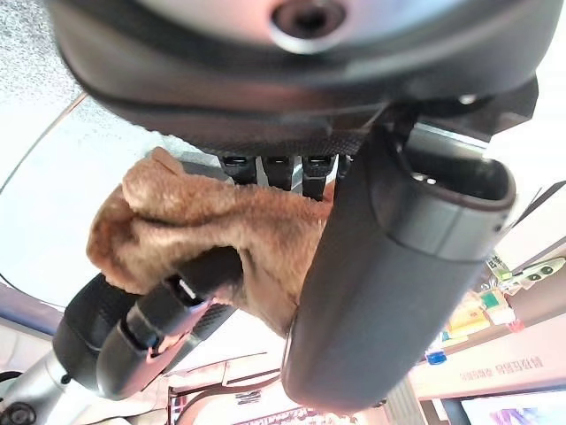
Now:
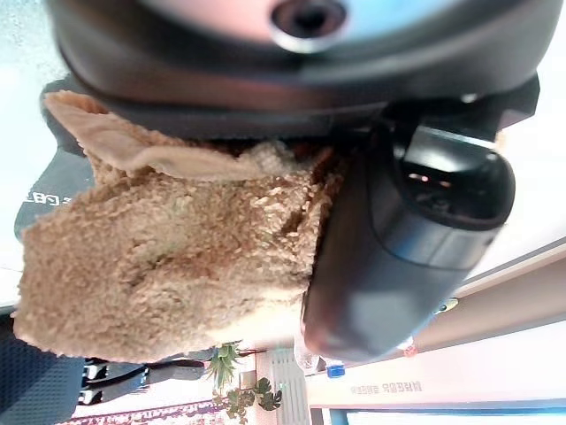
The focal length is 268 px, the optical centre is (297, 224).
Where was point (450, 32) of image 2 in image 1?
on the gripper
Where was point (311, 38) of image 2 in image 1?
on the gripper
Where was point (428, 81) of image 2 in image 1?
on the gripper
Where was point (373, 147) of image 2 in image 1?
on the gripper
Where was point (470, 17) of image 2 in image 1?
on the gripper
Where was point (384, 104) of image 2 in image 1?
on the gripper
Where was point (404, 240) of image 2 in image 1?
on the gripper
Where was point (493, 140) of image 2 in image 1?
on the gripper
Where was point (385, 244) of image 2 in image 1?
on the gripper
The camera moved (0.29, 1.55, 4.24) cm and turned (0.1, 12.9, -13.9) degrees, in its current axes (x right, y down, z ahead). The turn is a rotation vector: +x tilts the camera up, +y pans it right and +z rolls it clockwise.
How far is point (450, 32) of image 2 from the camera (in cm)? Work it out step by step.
Same point in image 1: it moves with the camera, so can't triangulate
Depth by eye ≈ 4.4 cm
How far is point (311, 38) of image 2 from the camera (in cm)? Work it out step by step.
Same point in image 1: it moves with the camera, so can't triangulate
Depth by eye ≈ 4.5 cm
